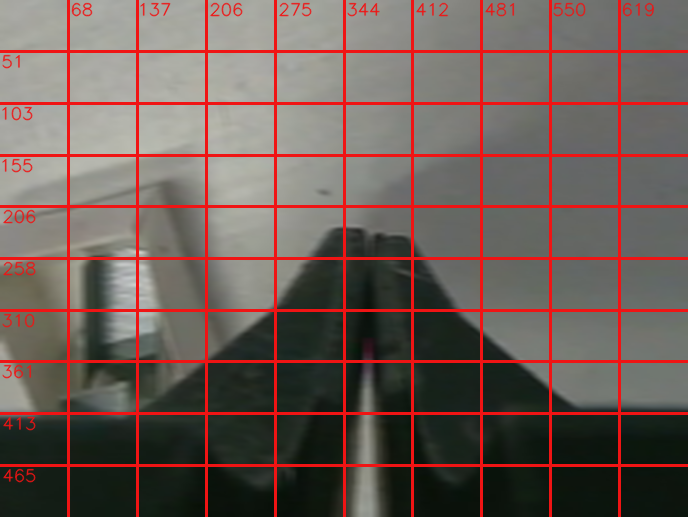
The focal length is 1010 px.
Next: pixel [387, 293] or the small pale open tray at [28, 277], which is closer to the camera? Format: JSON {"estimate": "pixel [387, 293]"}
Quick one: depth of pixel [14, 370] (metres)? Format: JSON {"estimate_m": 0.181}
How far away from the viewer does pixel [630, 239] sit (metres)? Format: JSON {"estimate_m": 0.155}
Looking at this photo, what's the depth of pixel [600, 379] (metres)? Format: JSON {"estimate_m": 0.167}
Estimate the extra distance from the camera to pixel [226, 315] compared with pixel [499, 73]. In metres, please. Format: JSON {"estimate_m": 0.025}
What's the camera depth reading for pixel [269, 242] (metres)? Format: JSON {"estimate_m": 0.163}
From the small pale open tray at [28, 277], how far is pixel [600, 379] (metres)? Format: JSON {"estimate_m": 0.095}
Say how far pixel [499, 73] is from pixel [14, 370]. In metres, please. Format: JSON {"estimate_m": 0.099}
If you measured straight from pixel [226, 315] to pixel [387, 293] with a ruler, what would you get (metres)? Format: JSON {"estimate_m": 0.057}
